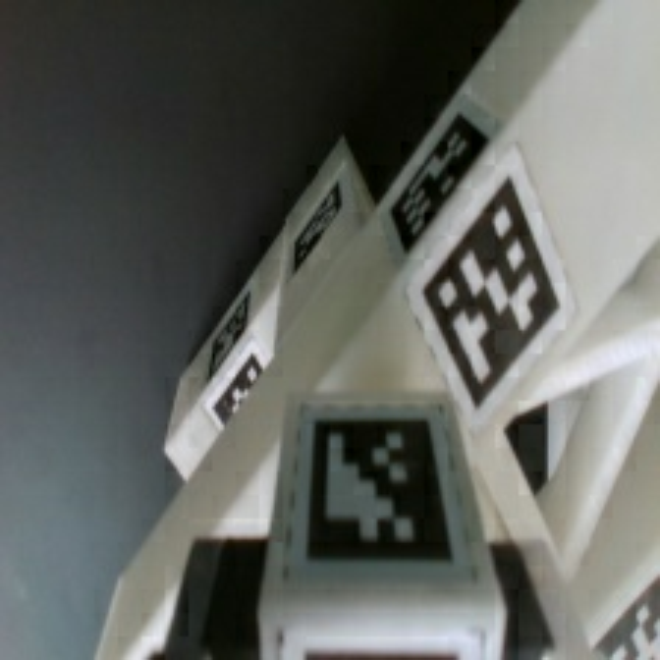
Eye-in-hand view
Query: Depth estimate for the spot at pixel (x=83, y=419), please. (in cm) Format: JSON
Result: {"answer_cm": 20}
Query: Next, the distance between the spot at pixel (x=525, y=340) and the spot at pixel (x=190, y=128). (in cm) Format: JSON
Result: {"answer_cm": 13}
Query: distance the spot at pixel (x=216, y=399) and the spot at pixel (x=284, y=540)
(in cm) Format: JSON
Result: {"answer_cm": 11}
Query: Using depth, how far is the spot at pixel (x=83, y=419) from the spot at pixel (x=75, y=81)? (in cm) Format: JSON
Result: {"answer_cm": 8}
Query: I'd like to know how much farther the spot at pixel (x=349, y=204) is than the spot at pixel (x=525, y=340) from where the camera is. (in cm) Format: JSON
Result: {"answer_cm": 4}
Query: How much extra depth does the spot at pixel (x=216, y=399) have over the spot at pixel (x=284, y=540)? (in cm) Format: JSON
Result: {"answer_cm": 11}
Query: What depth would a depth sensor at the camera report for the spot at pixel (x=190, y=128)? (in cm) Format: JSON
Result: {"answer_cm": 18}
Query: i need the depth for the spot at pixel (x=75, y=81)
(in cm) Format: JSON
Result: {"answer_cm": 17}
